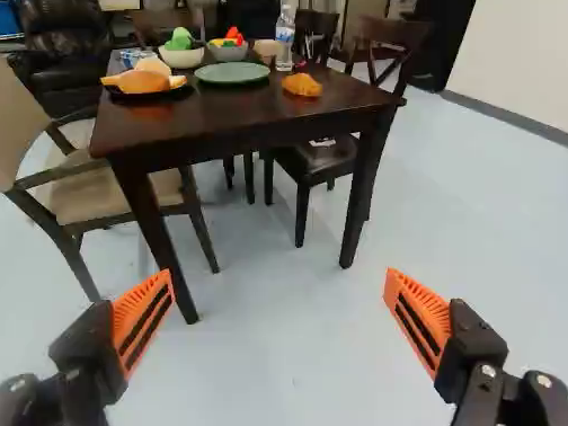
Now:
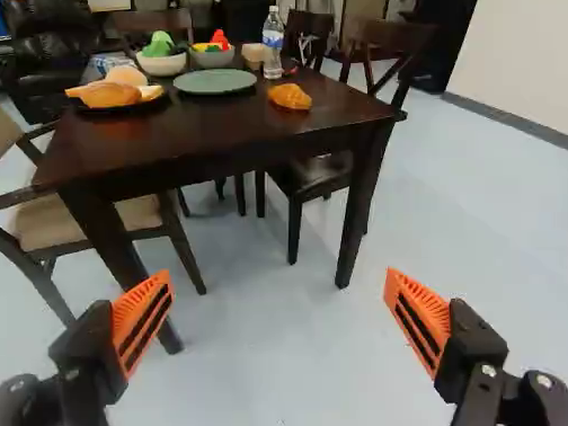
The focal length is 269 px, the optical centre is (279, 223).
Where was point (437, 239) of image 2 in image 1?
[435, 225]
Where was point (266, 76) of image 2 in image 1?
[278, 68]
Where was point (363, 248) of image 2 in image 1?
[365, 233]
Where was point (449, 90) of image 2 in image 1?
[448, 88]
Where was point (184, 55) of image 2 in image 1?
[202, 50]
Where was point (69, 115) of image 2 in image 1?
[105, 100]
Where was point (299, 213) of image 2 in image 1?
[306, 198]
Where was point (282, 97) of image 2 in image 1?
[294, 86]
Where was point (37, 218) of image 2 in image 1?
[72, 195]
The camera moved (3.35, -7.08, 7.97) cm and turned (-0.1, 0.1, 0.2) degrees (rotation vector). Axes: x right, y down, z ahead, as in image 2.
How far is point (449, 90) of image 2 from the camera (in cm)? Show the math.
Same point in image 1: (448, 88)
Lens distortion: small
With the camera's turn undone = (448, 88) rotated by (0.1, -0.1, -0.2) degrees = (447, 87)
Disparity in y = 87 - 90 = -3 px, too small to triangulate
Depth by eye: about 290.5 cm
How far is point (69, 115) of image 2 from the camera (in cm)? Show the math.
Same point in image 1: (105, 100)
Lens distortion: small
With the camera's turn undone = (105, 100) rotated by (0.1, -0.1, -0.2) degrees = (104, 100)
Disparity in x = 104 - 69 = 35 px
Pixels from centre = 104 - 279 = -175 px
Depth = (focal length * move right - pixels from centre * move ahead) / disparity = (269 * 3.35 - (-175) * 7.97) / 35 = (901.15 - (-1394.75)) / 35 = 2295.9 / 35 = 65.6 cm
